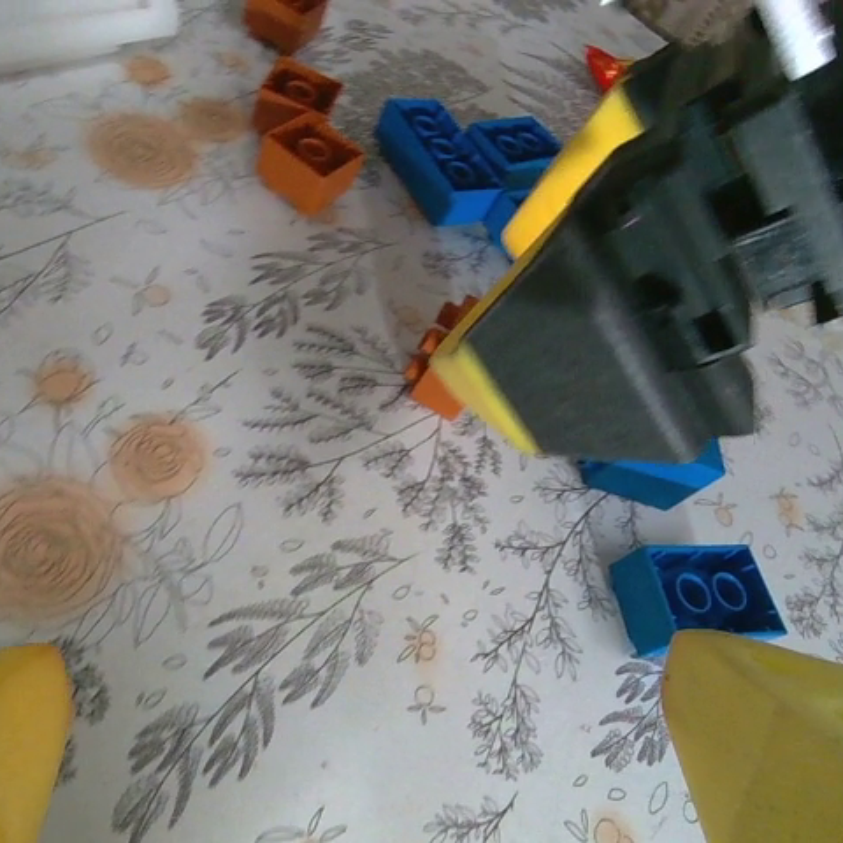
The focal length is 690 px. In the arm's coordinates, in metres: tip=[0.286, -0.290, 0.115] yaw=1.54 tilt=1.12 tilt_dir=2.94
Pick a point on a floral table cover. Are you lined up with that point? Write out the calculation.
Floral table cover: at (136, 580)
Spot straight below the gripper: (236, 786)
Error right in the image ~ -0.033 m
Error up in the image ~ 0.049 m
Image right, in the arm's axes = (cos(yaw), sin(yaw)) = (cos(1.54), sin(1.54)) = (0.031, 1.000)
Image up, in the arm's axes = (-sin(yaw), cos(yaw)) = (-1.000, 0.031)
Move = error right * image right + error up * image up = -0.033 * (0.031, 1.000) + 0.049 * (-1.000, 0.031) = (-0.050, -0.031) m
Goal = tip + move = (0.286, -0.290) + (-0.050, -0.031) = (0.236, -0.321) m
Length of the move = sqrt((-0.050)**2 + (-0.031)**2) = 0.059 m
Lined up (within 0.02 m)? 0.059 >= 0.02, so no
